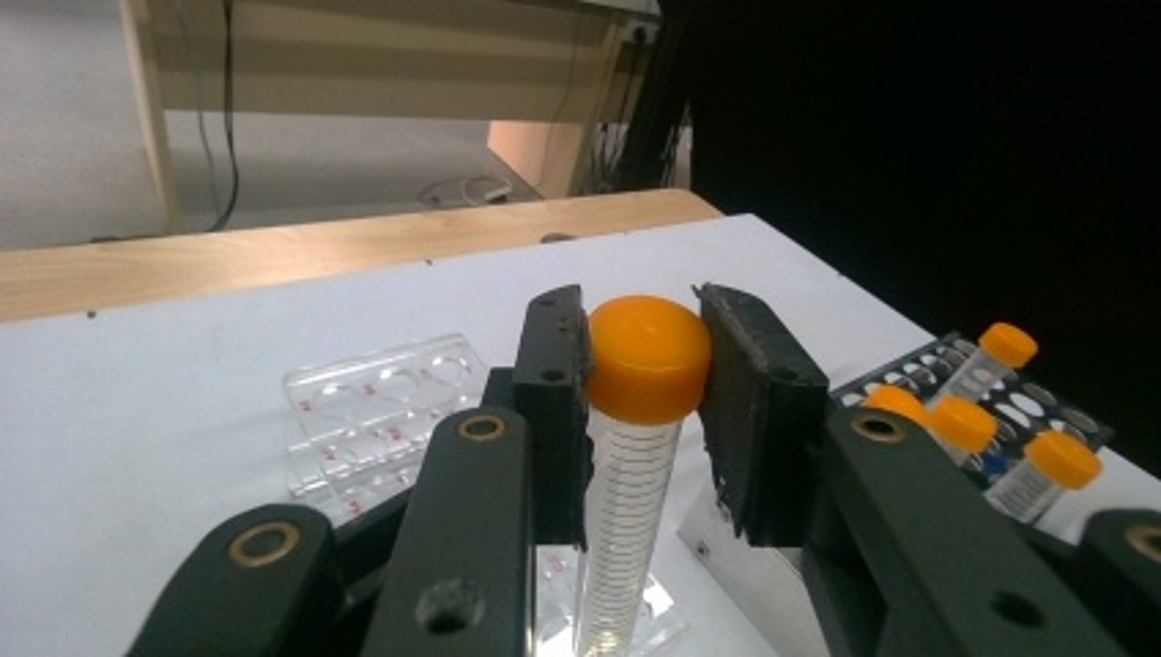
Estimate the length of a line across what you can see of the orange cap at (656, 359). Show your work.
Physical size ~ 1.8 cm
Edge pixels: (596, 357), (708, 362)
Apparent size = sqrt((708 - 596)**2 + (362 - 357)**2) = 112 px
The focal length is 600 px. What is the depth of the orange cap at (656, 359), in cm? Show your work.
Depth = focal length * physical size / apparent size = 600 * 1.8 / 112 = 9.6 cm
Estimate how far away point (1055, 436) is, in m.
0.222
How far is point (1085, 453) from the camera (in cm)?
21.9
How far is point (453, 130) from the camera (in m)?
2.439
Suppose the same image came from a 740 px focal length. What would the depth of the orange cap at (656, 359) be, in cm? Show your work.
Depth = focal length * physical size / apparent size = 740 * 1.8 / 112 = 11.9 cm
